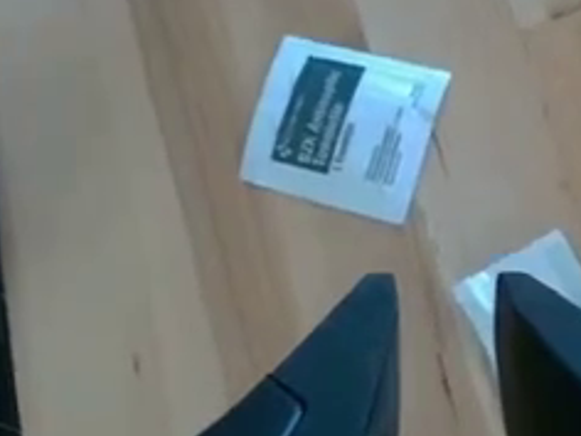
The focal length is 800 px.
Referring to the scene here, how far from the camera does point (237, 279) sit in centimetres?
25.1

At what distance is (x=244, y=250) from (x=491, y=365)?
83 mm

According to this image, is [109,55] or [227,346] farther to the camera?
[109,55]

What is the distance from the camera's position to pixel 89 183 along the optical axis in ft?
0.911

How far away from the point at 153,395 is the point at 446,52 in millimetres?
137

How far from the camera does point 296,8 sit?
0.266 metres

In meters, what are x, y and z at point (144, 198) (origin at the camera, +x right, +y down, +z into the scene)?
(-0.047, -0.007, 0.269)

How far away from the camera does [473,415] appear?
218 millimetres

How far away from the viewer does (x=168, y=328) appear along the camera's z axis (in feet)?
0.838

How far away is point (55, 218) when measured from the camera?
279 millimetres

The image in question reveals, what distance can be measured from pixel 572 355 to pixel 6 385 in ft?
0.749

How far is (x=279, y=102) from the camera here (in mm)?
258

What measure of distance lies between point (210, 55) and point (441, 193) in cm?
9.4

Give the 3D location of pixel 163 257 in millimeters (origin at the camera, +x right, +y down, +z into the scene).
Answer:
(-39, 12, 262)

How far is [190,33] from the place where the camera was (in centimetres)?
27.8

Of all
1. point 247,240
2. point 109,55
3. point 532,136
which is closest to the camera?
point 532,136

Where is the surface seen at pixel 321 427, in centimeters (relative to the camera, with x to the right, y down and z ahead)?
(0.3, 1.7, 6.7)

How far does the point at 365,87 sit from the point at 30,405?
0.145 m

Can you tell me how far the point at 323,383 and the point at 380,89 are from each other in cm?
18.3

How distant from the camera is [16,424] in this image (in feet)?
0.872

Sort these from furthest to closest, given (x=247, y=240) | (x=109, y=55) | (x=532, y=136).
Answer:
1. (x=109, y=55)
2. (x=247, y=240)
3. (x=532, y=136)
